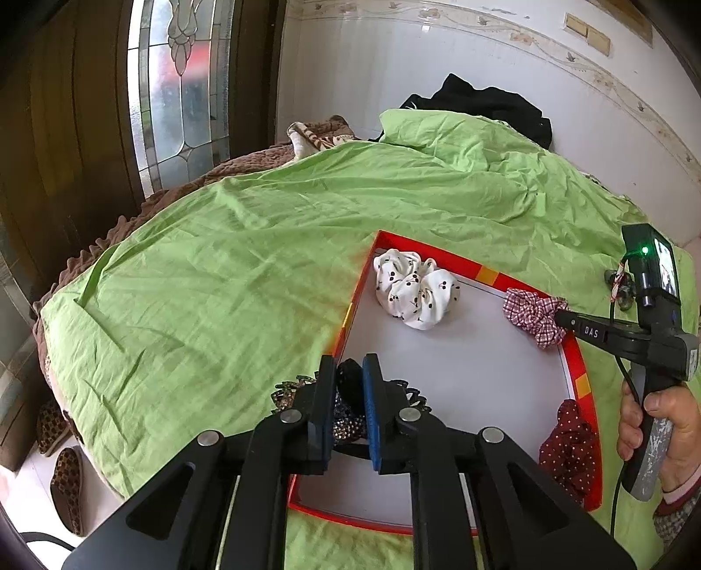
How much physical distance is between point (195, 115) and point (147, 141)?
18.0 centimetres

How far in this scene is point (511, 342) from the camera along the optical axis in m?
0.24

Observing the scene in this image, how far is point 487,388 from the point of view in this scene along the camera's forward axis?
0.20m

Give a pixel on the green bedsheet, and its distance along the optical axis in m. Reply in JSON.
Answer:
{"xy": [218, 262], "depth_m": 0.246}

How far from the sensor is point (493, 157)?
1.604 feet

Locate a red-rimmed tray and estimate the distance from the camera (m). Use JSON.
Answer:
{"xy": [574, 351], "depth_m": 0.226}

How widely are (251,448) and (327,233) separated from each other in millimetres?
264

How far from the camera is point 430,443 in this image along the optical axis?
0.213ft

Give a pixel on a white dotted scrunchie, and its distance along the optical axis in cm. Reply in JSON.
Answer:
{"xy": [414, 293], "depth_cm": 21.3}

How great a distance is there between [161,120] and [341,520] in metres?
0.90

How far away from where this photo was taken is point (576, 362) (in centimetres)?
21.6

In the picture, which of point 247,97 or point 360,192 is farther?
point 247,97

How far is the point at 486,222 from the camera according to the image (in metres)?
0.42

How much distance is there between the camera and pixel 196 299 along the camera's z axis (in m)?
0.21

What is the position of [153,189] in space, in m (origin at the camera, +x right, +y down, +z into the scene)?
(-0.577, -0.307, 0.598)

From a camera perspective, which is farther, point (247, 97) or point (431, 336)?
point (247, 97)

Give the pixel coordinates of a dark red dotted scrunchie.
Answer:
(569, 443)

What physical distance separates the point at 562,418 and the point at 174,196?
56.7cm

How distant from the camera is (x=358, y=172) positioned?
1.481 ft

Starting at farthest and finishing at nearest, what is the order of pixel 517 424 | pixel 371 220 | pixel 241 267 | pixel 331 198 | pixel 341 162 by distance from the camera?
pixel 341 162 → pixel 331 198 → pixel 371 220 → pixel 241 267 → pixel 517 424

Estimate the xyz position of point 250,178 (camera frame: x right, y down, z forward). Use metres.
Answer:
(-0.158, -0.185, 0.387)
